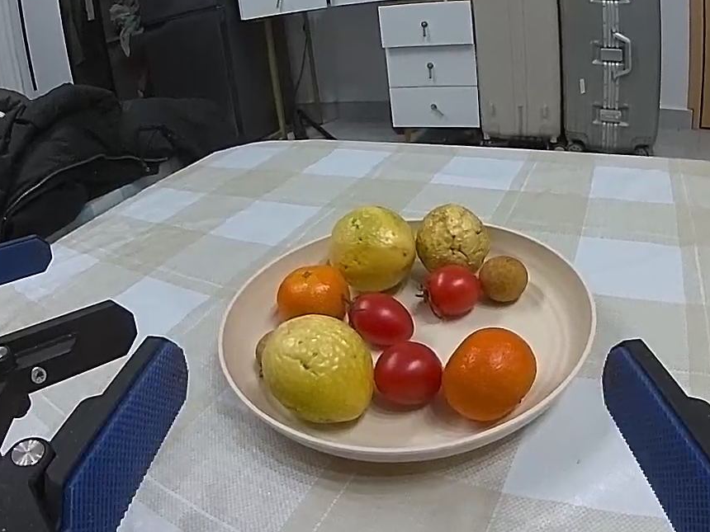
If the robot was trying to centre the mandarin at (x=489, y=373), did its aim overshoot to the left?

yes

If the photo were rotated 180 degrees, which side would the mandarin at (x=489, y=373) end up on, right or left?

left

